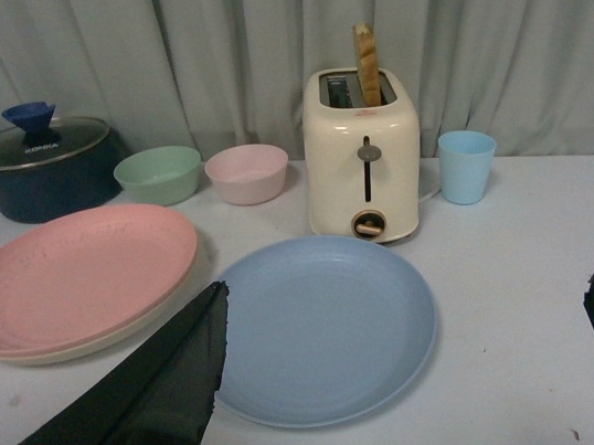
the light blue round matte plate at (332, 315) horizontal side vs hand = left
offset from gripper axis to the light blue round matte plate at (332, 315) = 30 mm to the left, 257 mm down
